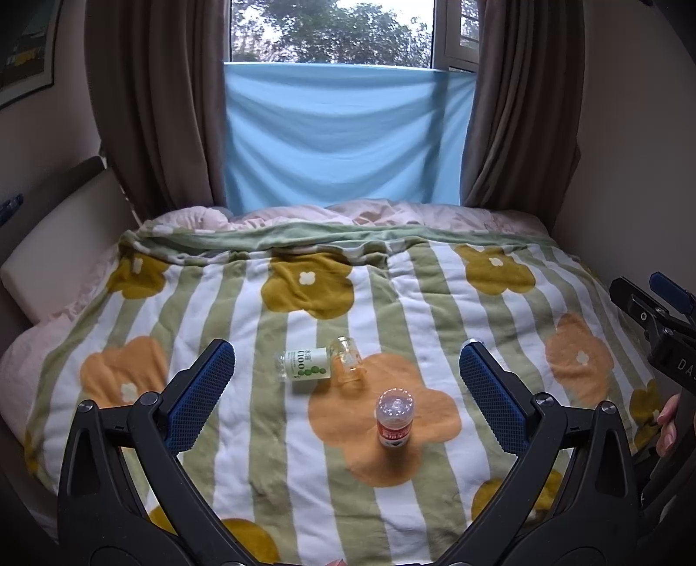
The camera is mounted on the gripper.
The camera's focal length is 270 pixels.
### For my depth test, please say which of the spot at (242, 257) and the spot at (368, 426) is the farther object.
The spot at (242, 257).

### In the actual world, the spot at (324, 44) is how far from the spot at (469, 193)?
90.2 cm.

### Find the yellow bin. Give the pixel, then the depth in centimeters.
Yellow bin not found.

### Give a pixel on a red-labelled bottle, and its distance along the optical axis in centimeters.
(395, 417), 34.6 cm

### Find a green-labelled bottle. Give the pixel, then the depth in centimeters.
(303, 365), 47.5 cm

